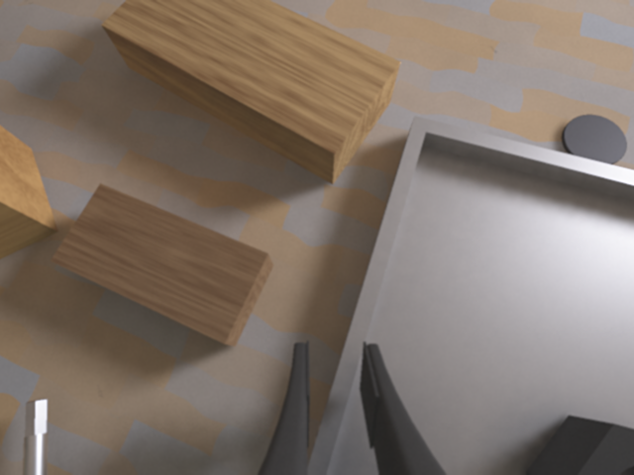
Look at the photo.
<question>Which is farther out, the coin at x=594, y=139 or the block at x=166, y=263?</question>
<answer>The coin.</answer>
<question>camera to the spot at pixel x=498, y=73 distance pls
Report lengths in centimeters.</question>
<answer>17.0 cm.</answer>
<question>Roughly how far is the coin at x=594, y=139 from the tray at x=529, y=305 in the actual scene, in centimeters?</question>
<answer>7.3 cm.</answer>
